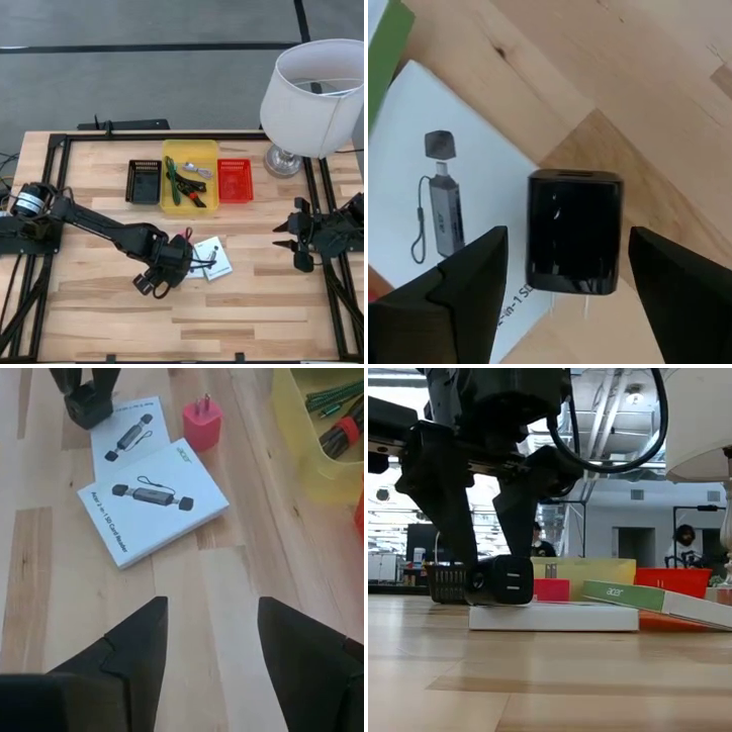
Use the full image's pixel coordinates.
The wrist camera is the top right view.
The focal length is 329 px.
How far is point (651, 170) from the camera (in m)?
0.148
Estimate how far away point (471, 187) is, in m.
0.139
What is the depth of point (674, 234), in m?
0.149
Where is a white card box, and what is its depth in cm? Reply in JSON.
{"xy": [434, 192], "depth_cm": 14.0}
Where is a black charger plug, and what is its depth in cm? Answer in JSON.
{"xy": [574, 235], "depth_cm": 10.6}
